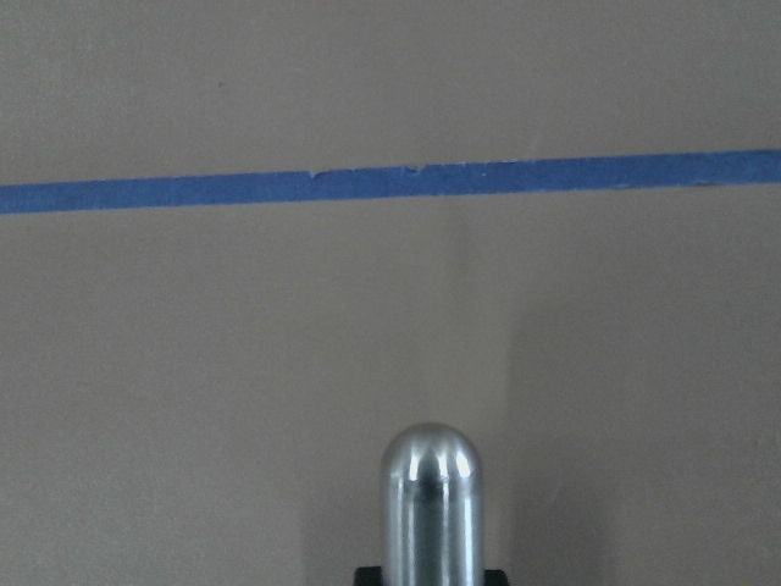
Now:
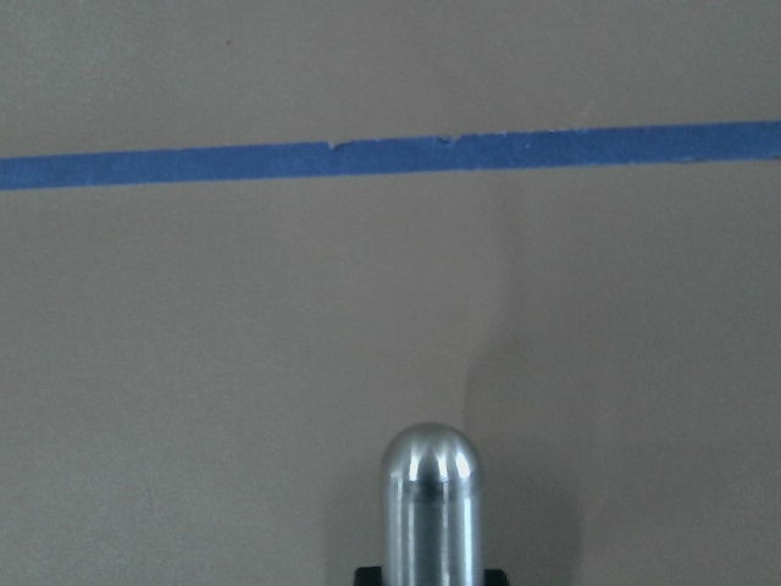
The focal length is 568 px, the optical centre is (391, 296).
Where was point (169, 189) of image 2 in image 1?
[167, 213]
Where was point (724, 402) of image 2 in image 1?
[659, 398]
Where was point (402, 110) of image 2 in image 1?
[374, 143]
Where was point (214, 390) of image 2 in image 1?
[208, 392]
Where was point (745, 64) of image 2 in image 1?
[669, 103]
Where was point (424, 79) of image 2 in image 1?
[393, 117]
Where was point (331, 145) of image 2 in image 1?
[312, 174]
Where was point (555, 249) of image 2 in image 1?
[510, 265]
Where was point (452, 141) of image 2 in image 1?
[418, 170]
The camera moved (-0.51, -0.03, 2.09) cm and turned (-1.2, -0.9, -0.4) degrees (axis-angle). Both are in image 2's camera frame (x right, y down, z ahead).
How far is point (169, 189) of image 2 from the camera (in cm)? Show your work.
In image 1: (167, 213)
Lens distortion: small
With the camera's turn undone = (167, 213) rotated by (1.2, 0.9, 0.4) degrees = (177, 200)
Disparity in y = 200 - 189 = 11 px
Pixels from centre = 200 - 296 = -96 px
Depth = (focal length · move down - pixels from centre · move ahead) / disparity = (568 · (-0.03) - (-96) · 2.09) / 11 = (-17.04 - (-200.64)) / 11 = 183.6 / 11 = 16.7 cm
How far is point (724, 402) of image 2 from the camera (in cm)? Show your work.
In image 1: (659, 398)
Lens distortion: small
With the camera's turn undone = (659, 398) rotated by (1.2, 0.9, 0.4) degrees = (668, 388)
Disparity in x = 668 - 724 = -56 px
Pixels from centre = 668 - 391 = 277 px
Depth = (focal length · move right - pixels from centre · move ahead) / disparity = (568 · (-0.51) - 277 · 2.09) / (-56) = (-289.68 - 578.93) / (-56) = -868.61 / (-56) = 15.5 cm
